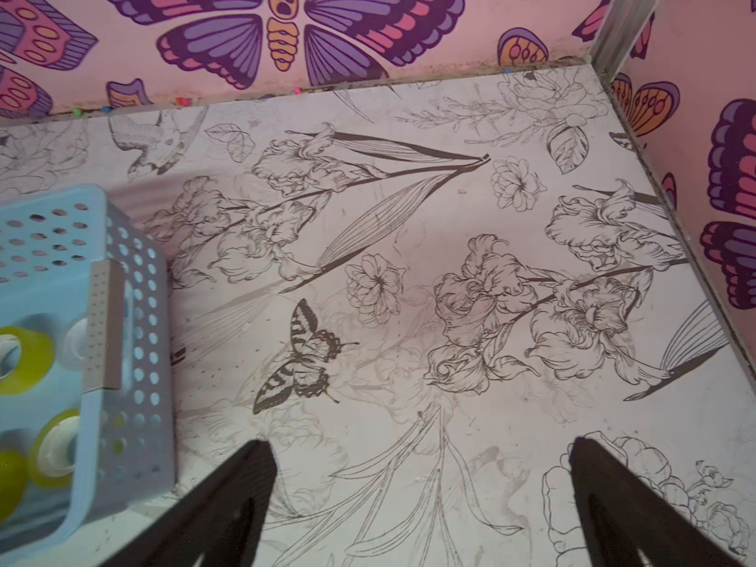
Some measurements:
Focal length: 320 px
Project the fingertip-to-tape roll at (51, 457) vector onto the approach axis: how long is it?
Approx. 0.084 m
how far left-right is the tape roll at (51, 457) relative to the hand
0.263 m to the left
